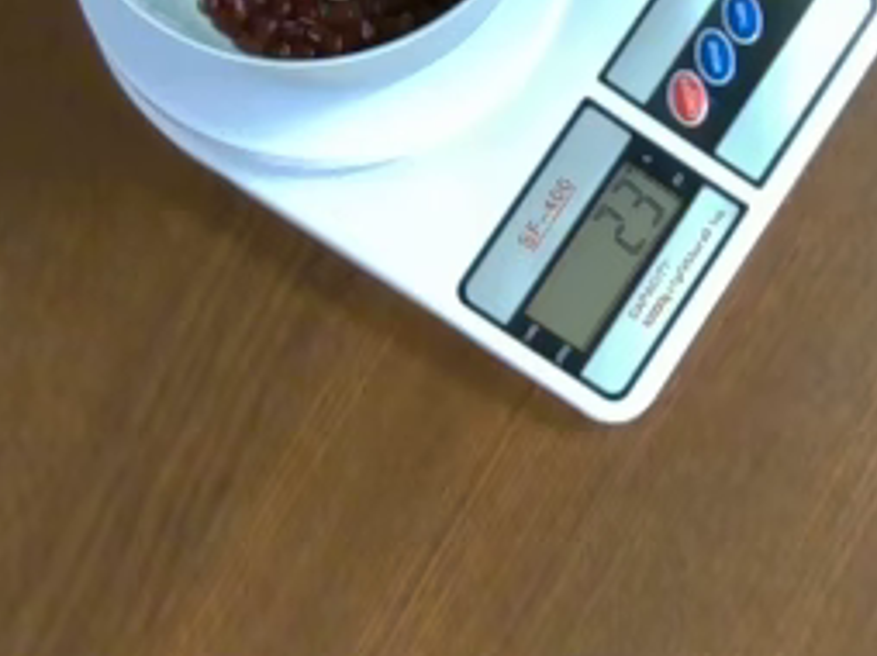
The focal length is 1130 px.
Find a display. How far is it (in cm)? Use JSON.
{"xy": [623, 233], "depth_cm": 31.5}
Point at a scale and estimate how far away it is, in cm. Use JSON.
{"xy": [637, 98], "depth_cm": 31.7}
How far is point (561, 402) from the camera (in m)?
0.329
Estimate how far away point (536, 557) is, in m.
0.324
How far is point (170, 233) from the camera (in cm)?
33.7
